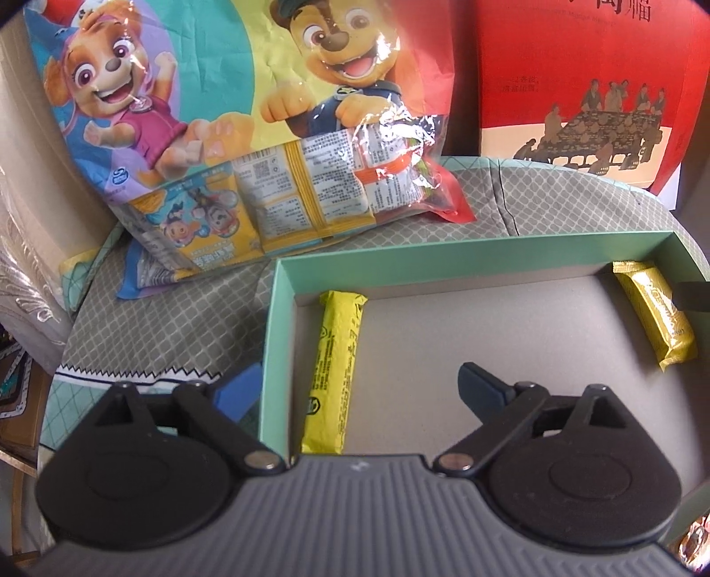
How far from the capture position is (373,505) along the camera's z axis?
0.048 m

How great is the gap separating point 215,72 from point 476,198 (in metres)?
0.288

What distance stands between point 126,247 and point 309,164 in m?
0.281

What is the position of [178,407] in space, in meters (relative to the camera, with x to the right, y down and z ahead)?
(-0.052, 0.036, 0.082)

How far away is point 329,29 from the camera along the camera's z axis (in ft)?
0.667

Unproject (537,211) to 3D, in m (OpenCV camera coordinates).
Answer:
(0.201, -0.082, 0.323)

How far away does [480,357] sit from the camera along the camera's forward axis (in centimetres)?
22.5

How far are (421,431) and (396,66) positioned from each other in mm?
274

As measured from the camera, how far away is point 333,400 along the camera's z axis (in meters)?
0.197

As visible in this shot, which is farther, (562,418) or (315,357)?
(315,357)

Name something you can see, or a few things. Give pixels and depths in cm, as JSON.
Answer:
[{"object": "big cartoon puppy snack bag", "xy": [266, 111], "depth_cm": 21.9}, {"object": "thin yellow snack stick", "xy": [335, 369], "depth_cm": 20.9}, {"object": "green box", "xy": [466, 262], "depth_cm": 23.8}]

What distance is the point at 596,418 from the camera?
0.075 meters

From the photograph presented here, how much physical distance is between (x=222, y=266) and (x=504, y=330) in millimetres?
253

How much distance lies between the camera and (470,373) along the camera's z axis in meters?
0.126

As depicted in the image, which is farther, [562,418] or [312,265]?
[312,265]

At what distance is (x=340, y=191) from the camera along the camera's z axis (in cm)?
26.4

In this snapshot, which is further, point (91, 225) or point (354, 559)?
point (91, 225)

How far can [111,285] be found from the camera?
1.008 ft
